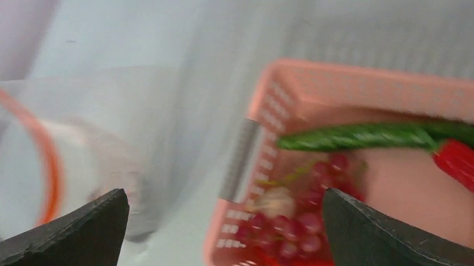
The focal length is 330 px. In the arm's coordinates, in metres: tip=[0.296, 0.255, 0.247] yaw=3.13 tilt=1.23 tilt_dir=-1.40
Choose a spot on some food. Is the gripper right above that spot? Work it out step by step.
Food: pixel (305, 218)
Spot straight below the gripper: (328, 231)
Offset right in the image ≈ -0.009 m
Offset up in the image ≈ 0.009 m
Image right, in the arm's axes = (cos(yaw), sin(yaw)) = (cos(3.13), sin(3.13)) = (-1.000, 0.012)
Image up, in the arm's axes = (-sin(yaw), cos(yaw)) = (-0.012, -1.000)
Move = offset right × image right + offset up × image up = -0.009 × (-1.000, 0.012) + 0.009 × (-0.012, -1.000) = (0.009, -0.009) m
Goal = tip + move = (0.296, 0.255) + (0.009, -0.009) = (0.305, 0.246) m
Length of the move = √(0.009² + (-0.009)²) = 0.013 m
Lined up (within 0.02 m)? 0.013 < 0.02, so yes
